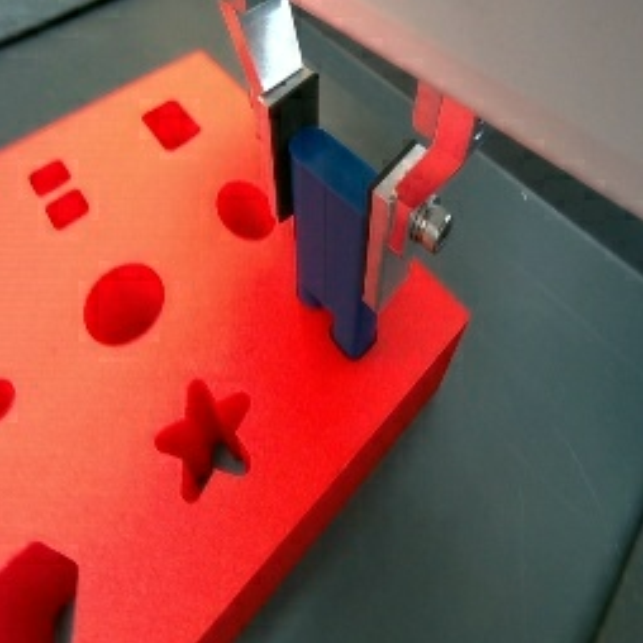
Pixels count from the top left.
Q: Compute the depth of the point at (72, 540) in camera coordinates.
a) 8.3 centimetres b) 5.1 centimetres c) 13.7 centimetres
A: c) 13.7 centimetres
Q: How much more distant from the viewpoint is the point at (631, 477) than the point at (322, 461)?
a) 5.5 centimetres b) 2.8 centimetres c) 3.9 centimetres
A: a) 5.5 centimetres
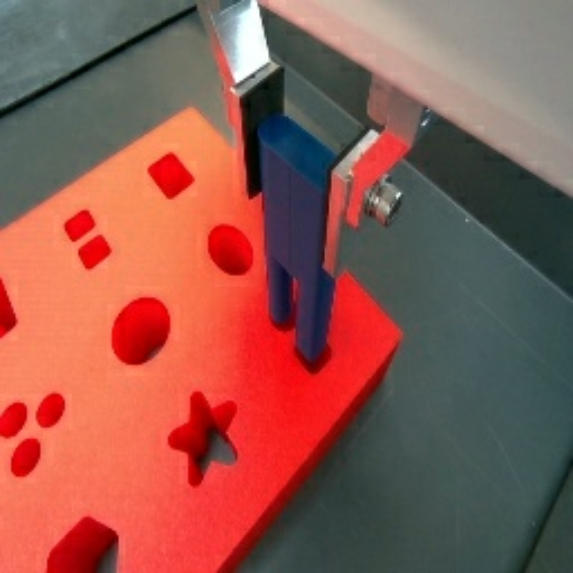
Q: Compute the depth of the point at (448, 332) in camera coordinates.
a) 41.4 centimetres b) 26.8 centimetres c) 63.9 centimetres d) 98.6 centimetres
A: b) 26.8 centimetres
Q: How much more distant from the viewpoint is the point at (81, 36) than the point at (215, 374)?
a) 21.5 centimetres b) 11.7 centimetres
A: a) 21.5 centimetres
